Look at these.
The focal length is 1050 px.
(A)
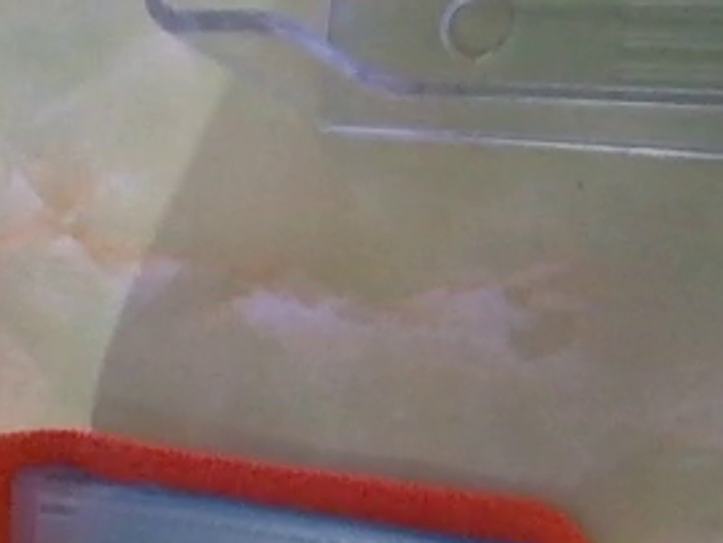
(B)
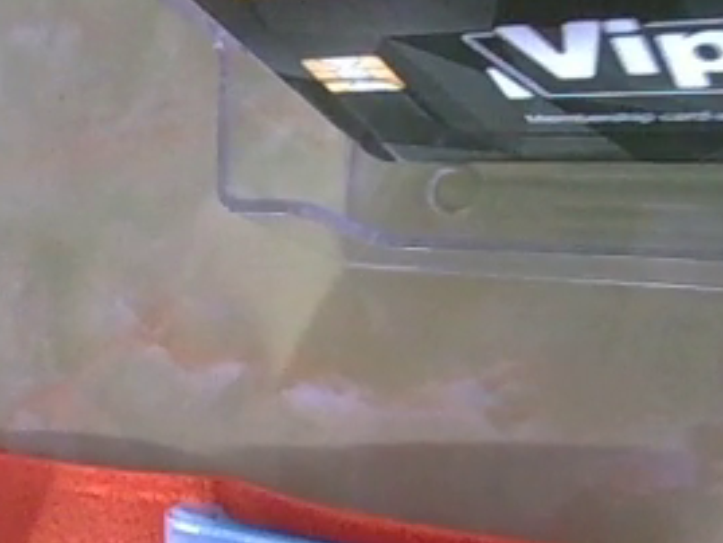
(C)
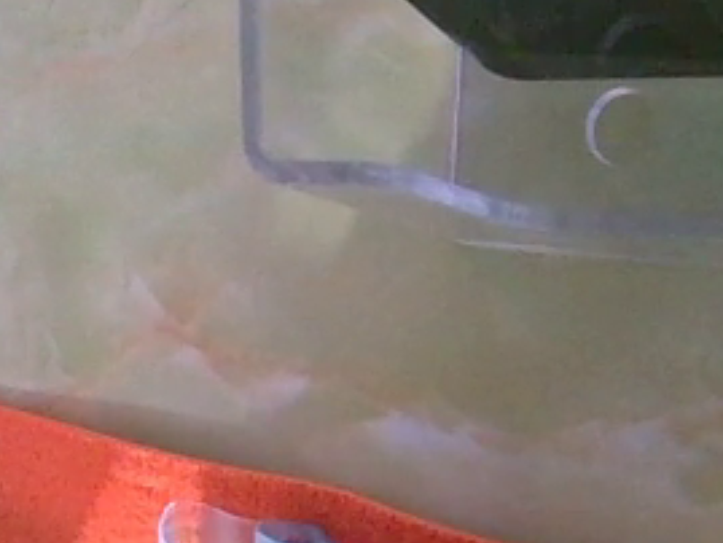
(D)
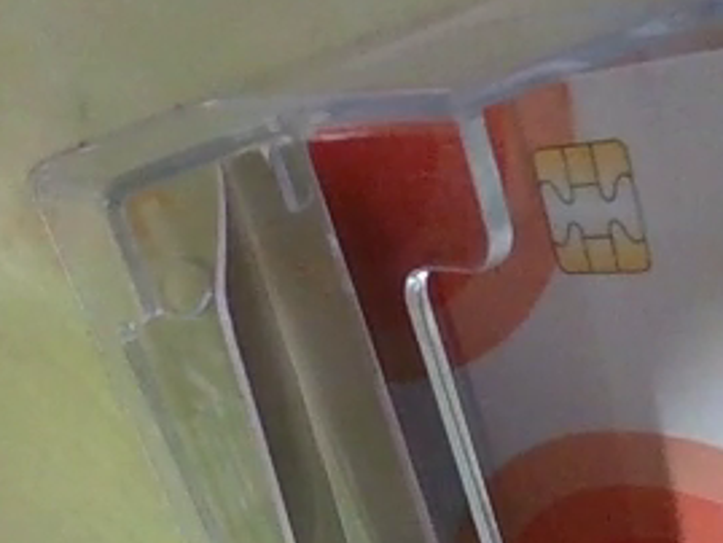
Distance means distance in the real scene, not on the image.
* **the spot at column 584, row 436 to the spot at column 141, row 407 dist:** 5.9 cm.
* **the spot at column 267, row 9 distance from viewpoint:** 12.3 cm.
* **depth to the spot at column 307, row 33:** 12.5 cm.
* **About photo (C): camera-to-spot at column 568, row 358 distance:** 10.1 cm.
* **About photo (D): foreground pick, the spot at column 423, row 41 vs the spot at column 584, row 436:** The spot at column 584, row 436.
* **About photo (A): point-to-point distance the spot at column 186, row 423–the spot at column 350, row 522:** 2.7 cm.
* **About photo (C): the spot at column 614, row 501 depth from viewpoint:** 9.9 cm.
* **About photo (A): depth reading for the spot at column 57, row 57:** 13.9 cm.
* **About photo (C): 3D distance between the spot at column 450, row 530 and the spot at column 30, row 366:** 7.1 cm.
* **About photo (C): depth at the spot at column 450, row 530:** 10.9 cm.
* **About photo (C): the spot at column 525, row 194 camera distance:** 10.3 cm.
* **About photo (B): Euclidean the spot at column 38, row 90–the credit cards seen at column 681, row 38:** 13.0 cm.
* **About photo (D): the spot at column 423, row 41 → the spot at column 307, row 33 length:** 1.4 cm.
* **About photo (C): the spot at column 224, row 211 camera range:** 12.6 cm.
